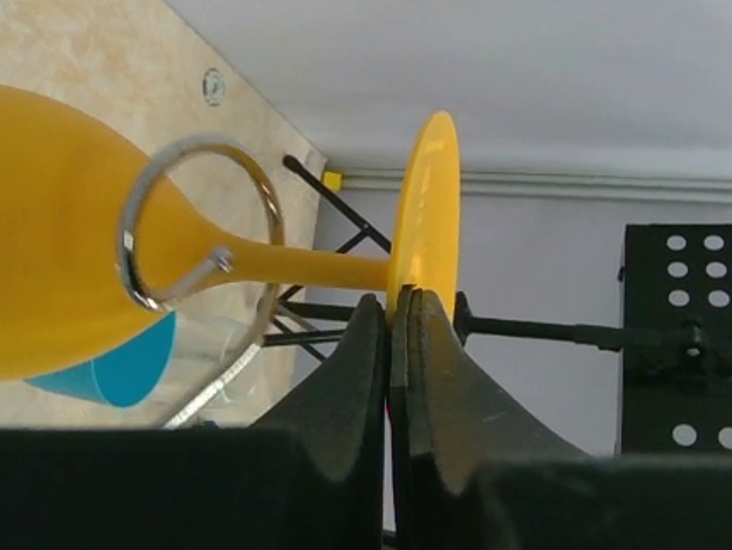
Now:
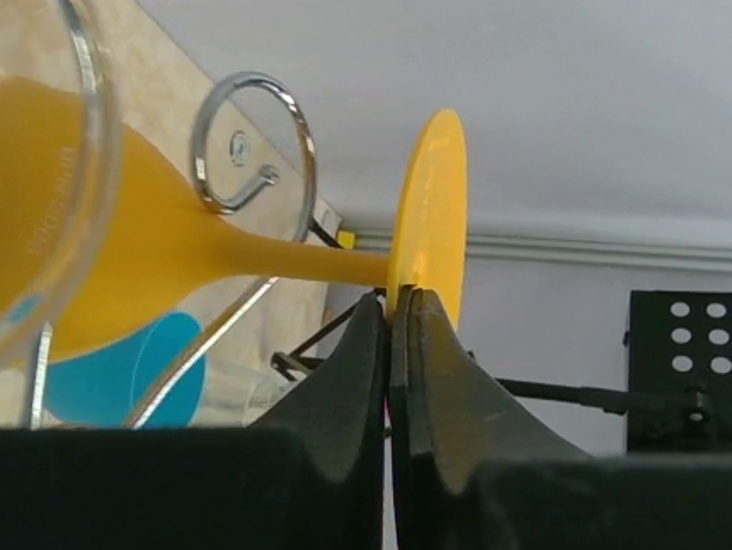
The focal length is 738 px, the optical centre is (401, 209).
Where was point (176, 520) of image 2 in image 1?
on the gripper
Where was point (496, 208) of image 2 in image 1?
[486, 144]
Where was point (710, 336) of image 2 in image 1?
[707, 269]
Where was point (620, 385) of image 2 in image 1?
[615, 322]
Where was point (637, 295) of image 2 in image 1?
[632, 229]
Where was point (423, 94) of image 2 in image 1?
[403, 23]
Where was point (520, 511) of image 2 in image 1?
on the gripper
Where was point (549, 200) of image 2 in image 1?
[540, 133]
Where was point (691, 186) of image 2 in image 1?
[689, 114]
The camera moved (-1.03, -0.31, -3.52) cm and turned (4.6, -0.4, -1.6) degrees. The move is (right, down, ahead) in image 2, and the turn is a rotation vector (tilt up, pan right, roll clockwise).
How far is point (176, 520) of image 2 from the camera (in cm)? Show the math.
Same point in image 1: it moves with the camera, so can't triangulate
Estimated depth ~ 3.2 cm
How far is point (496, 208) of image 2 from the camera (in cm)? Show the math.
Same point in image 1: (486, 144)
Lens distortion: small
Without the rotation = (486, 144) rotated by (-4.6, 0.4, 1.6) degrees = (492, 206)
Disparity in x = 492 - 496 = -4 px, too small to triangulate
Estimated depth ~ 102.7 cm
